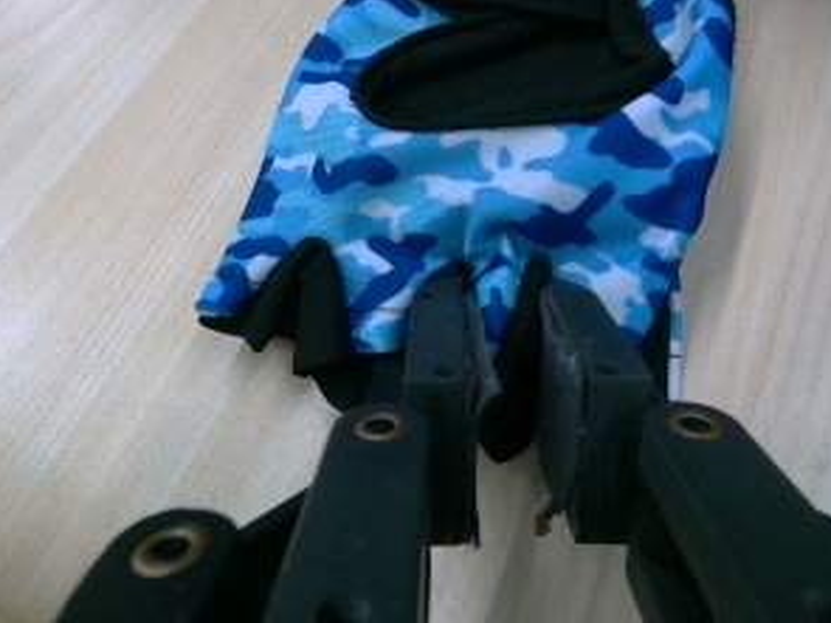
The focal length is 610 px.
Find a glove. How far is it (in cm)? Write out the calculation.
Pixel: (497, 136)
Edge pixels: (283, 102), (695, 229)
Size in the image = sqrt((695 - 283)^2 + (229 - 102)^2) = 431 px
Actual size: about 7.1 cm
Depth = focal length * actual size / size in the image = 610 * 7.1 / 431 = 10.0 cm
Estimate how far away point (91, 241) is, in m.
0.149
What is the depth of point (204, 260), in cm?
14.1
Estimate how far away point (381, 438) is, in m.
0.065
